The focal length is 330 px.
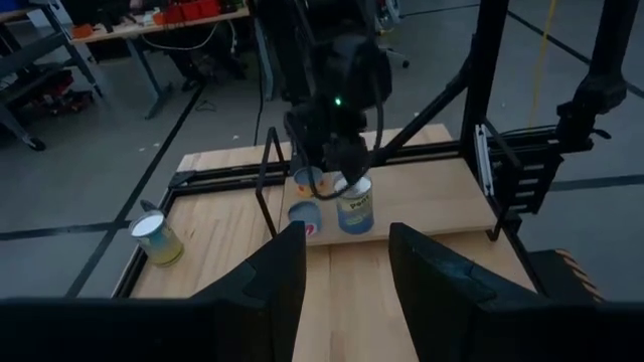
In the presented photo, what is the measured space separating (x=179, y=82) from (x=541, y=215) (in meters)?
3.684

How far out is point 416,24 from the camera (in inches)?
160.81

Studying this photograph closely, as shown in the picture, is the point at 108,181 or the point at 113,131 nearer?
the point at 108,181

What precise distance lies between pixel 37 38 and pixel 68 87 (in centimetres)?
53.1

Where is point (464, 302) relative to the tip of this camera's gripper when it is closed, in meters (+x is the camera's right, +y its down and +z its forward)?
(0.017, 0.003, -0.048)

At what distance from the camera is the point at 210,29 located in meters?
3.000

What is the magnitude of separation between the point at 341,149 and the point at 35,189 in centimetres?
309.5

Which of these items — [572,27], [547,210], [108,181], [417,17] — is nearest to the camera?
[547,210]

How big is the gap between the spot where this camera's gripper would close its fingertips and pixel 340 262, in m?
0.521

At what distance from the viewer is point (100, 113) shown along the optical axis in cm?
343.1

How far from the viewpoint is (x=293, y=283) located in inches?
3.17

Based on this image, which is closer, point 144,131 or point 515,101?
point 515,101

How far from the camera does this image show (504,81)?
2.781 metres

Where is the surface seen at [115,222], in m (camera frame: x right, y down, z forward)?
(-1.355, 0.251, 2.097)

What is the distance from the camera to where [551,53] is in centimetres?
304.4

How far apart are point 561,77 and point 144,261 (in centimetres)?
329.0

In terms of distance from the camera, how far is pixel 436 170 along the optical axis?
706 mm

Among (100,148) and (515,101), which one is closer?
(515,101)

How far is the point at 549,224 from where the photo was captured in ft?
5.350

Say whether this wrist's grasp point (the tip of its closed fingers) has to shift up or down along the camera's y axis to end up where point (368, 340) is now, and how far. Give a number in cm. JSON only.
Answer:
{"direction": "down", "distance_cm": 22.3}

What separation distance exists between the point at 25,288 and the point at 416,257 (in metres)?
2.459

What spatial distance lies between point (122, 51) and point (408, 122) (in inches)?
160.40

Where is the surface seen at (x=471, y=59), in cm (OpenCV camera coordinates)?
(28.3, -23.8, 62.1)

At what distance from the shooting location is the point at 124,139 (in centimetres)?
293.0

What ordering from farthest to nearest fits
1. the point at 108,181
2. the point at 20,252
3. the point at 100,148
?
1. the point at 100,148
2. the point at 108,181
3. the point at 20,252

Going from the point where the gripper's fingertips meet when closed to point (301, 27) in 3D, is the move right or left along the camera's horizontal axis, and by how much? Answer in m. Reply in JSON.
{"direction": "left", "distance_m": 0.037}

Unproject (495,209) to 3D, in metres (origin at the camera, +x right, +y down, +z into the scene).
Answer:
(0.343, 0.051, 0.648)
